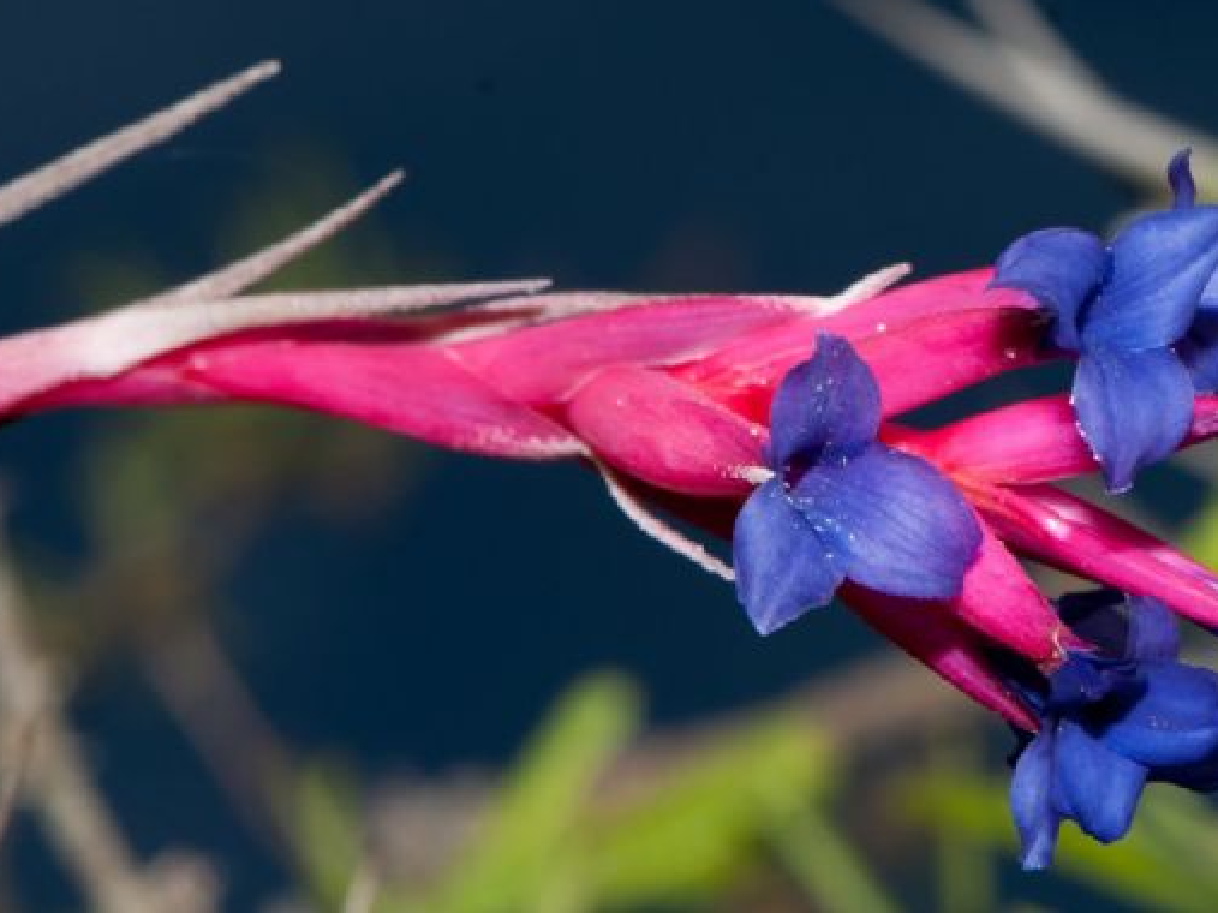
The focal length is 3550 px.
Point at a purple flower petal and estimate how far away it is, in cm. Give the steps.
Position in the image: (892, 522)
Edge pixels: (805, 474), (969, 565)
Size in the image = sqrt((969 - 805)^2 + (565 - 474)^2) = 188 px
Actual size: about 1.1 cm
Distance from the camera = focal length * actual size / size in the image = 3550 * 1.1 / 188 = 20.8 cm
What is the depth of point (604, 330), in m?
0.227
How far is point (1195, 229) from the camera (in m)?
0.215
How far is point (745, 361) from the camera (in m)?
0.226
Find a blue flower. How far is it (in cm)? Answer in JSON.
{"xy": [1156, 315], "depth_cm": 21.3}
